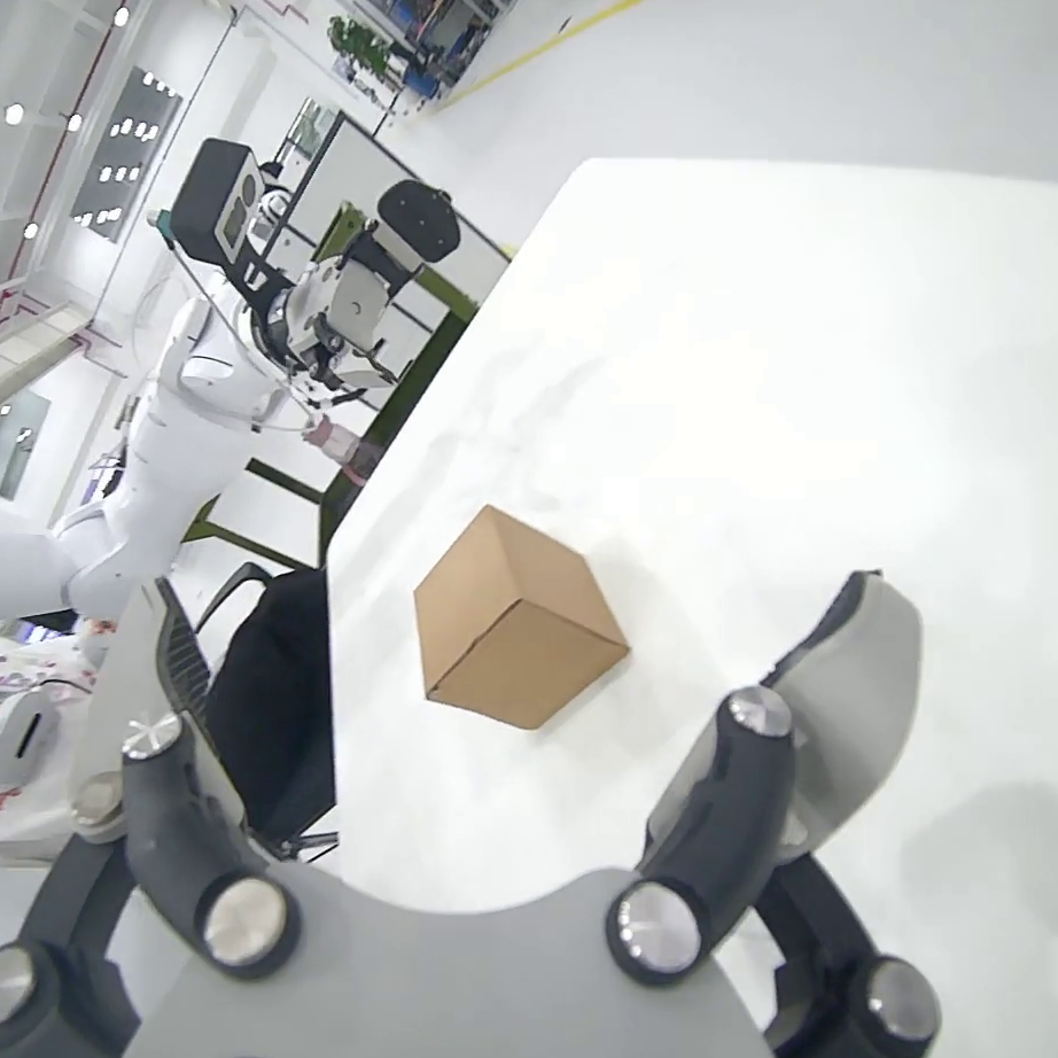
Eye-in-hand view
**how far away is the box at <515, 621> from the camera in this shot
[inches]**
10.5

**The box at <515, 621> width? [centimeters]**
11.1

